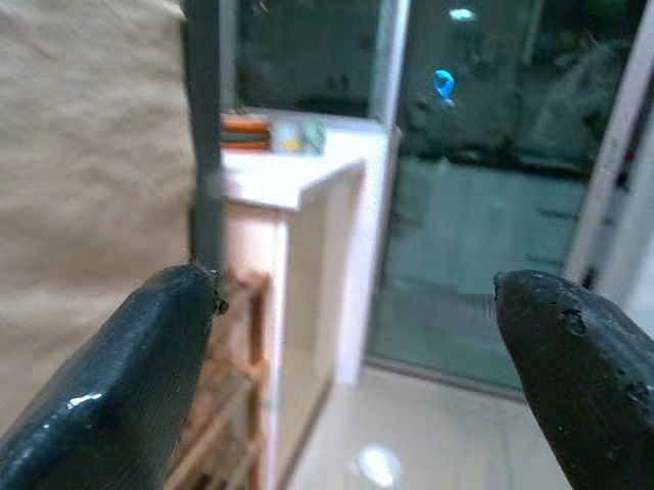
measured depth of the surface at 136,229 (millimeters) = 393
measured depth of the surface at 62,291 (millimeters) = 323
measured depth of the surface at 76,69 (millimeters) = 309
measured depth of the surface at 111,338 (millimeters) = 65
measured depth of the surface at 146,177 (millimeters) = 394
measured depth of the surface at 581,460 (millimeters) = 70
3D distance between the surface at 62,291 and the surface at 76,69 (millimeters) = 169
